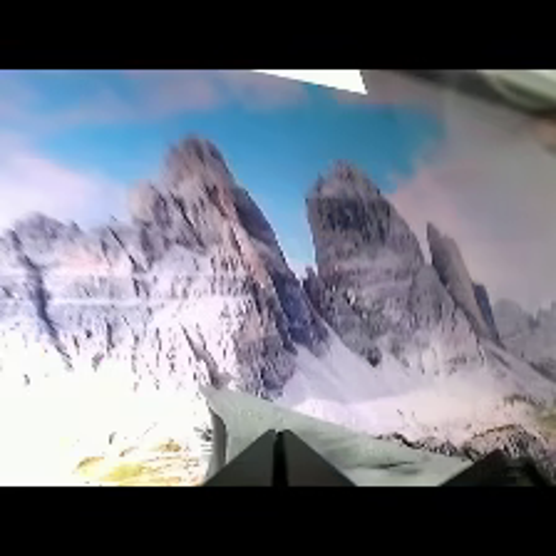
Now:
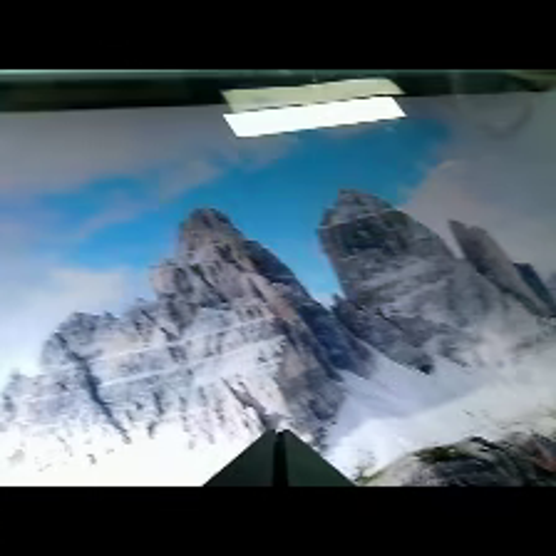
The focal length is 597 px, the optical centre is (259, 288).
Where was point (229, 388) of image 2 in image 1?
[186, 336]
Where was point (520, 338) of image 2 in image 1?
[458, 353]
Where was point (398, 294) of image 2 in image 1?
[366, 282]
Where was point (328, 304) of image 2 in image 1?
[301, 275]
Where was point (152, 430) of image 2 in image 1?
[98, 363]
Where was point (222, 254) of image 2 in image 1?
[208, 193]
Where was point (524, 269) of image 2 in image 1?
[478, 289]
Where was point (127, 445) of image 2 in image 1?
[68, 373]
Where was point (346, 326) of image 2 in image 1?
[312, 302]
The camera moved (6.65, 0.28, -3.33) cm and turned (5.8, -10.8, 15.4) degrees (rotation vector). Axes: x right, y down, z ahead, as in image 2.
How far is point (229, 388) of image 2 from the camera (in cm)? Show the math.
Same point in image 1: (186, 336)
Lens distortion: small
Corrected for the turn = (186, 336) rotated by (-5.8, 10.8, -15.4) degrees = (321, 400)
Parallax in x = 321 − 229 = 92 px
Pixels from centre = 321 − 259 = 62 px
Depth = (focal length × move right − pixels from centre × move ahead) / parallax = (597 × 6.65 − 62 × (-3.33)) / 92 = (3970.05 − (-206.46)) / 92 = 4176.51 / 92 = 45.4 cm
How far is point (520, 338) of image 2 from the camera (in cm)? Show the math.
Same point in image 1: (458, 353)
Lens distortion: small
Corrected for the turn = (458, 353) rotated by (-5.8, 10.8, -15.4) degrees = (616, 346)
Parallax in x = 616 − 520 = 96 px
Pixels from centre = 616 − 259 = 357 px
Depth = (focal length × move right − pixels from centre × move ahead) / parallax = (597 × 6.65 − 357 × (-3.33)) / 96 = (3970.05 − (-1188.81)) / 96 = 5158.86 / 96 = 53.7 cm
